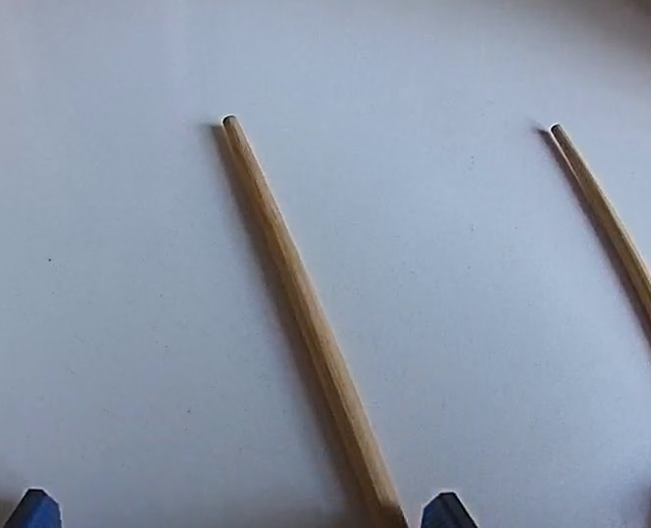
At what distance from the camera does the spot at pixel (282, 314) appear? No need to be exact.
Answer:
15 centimetres
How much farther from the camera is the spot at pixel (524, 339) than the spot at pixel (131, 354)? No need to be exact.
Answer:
2 centimetres
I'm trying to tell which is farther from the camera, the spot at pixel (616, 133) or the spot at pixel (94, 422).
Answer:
the spot at pixel (616, 133)
